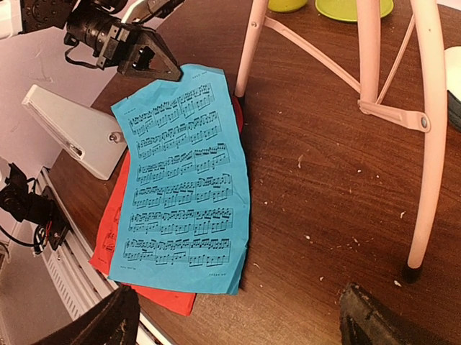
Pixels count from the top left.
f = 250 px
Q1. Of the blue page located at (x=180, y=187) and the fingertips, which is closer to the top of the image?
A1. The blue page located at (x=180, y=187) is closer to the top edge than the fingertips.

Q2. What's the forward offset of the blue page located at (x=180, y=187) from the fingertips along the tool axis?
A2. Roughly 22.5 cm ahead of the tips.

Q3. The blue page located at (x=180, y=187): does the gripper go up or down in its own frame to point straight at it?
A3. It's down.

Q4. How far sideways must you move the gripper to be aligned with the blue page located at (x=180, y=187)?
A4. 7.5 cm to the left, approximately.

